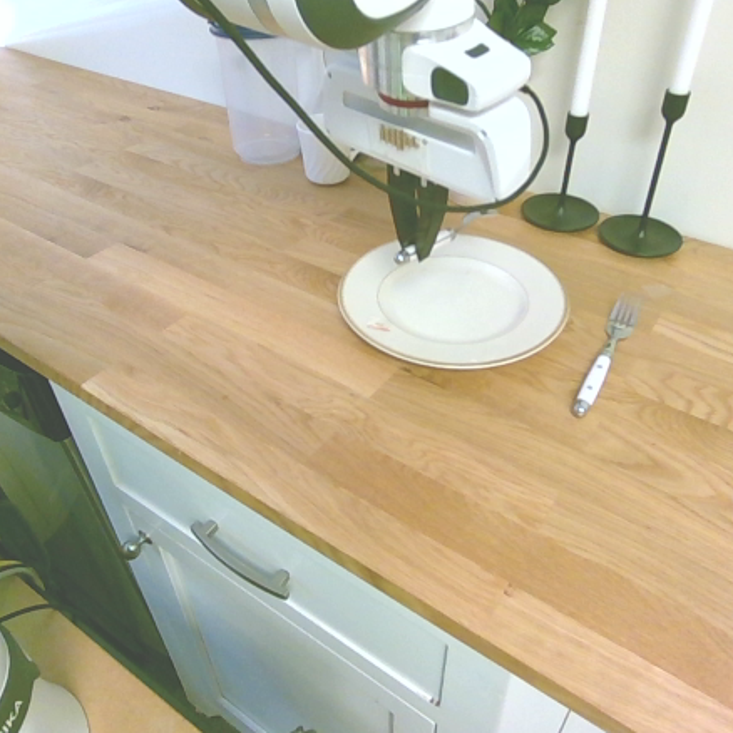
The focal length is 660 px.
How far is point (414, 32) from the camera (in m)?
0.449
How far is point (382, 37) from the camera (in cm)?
45.9
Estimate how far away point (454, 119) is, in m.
0.486
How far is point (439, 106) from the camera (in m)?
0.476
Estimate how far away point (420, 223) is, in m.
0.588
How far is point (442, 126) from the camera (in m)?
0.502
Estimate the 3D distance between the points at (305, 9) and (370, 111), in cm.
18.1
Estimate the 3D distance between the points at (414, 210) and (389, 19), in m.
0.221
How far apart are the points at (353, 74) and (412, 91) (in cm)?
8.5
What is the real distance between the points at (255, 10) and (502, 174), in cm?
20.1
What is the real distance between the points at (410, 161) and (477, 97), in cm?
10.8
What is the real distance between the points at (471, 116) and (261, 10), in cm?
15.7
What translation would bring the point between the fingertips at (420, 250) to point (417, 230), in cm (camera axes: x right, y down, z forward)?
-0.5, -1.5, -2.9
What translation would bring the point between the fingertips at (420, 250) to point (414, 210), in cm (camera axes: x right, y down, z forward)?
-0.8, -3.2, -3.2
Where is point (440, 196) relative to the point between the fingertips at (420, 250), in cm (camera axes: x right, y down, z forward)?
1.4, -4.0, -5.5
